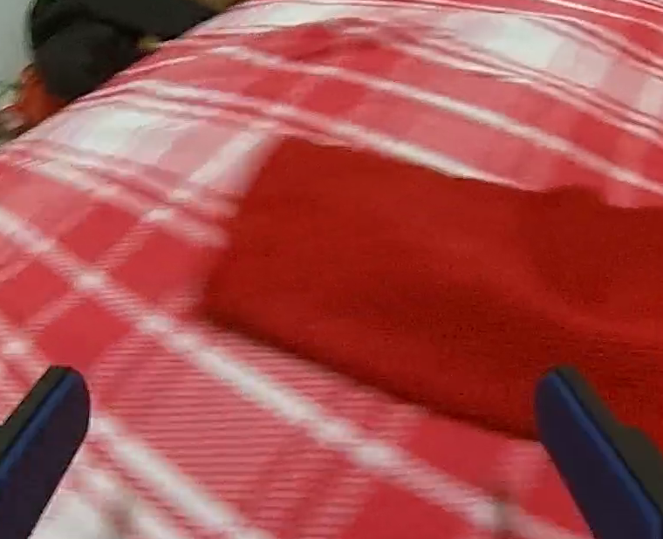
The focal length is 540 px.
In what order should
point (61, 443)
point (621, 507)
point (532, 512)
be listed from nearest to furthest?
1. point (621, 507)
2. point (61, 443)
3. point (532, 512)

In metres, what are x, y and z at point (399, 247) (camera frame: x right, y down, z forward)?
(0.023, -0.007, 0.180)

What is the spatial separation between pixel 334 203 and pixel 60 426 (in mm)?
130

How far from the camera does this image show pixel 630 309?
0.526ft

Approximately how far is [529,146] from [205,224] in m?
0.148

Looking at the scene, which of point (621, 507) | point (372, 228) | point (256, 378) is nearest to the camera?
point (621, 507)

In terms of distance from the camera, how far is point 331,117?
0.250m

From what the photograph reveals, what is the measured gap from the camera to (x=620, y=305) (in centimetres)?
16.2

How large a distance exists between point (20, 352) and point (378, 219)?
0.145 metres

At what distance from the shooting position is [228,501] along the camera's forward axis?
0.141 m

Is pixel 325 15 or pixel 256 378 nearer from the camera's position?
pixel 256 378

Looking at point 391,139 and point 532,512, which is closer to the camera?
point 532,512

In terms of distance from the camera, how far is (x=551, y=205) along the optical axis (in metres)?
0.193

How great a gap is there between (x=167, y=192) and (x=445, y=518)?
0.575 ft

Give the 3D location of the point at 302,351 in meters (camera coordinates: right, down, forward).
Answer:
(-0.009, 0.026, 0.169)

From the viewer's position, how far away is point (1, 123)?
4.451 feet

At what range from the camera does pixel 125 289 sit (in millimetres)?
194

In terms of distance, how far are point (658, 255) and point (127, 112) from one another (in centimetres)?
27.7

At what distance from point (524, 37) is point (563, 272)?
18.4 centimetres

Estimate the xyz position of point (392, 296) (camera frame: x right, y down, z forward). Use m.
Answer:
(0.019, 0.009, 0.170)

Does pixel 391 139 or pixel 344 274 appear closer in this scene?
pixel 344 274

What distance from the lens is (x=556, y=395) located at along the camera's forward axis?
102 millimetres

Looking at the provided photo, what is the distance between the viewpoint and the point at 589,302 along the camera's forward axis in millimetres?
166
